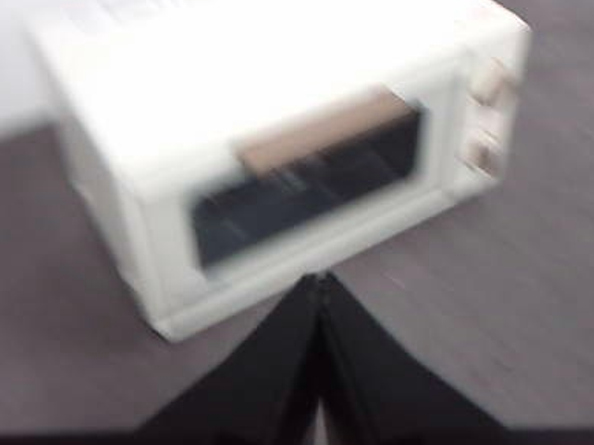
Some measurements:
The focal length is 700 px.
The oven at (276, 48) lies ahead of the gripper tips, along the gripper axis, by 44.5 cm.
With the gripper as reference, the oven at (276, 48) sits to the left.
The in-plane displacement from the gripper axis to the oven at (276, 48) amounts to 3.4 cm to the left and 4.3 cm down.
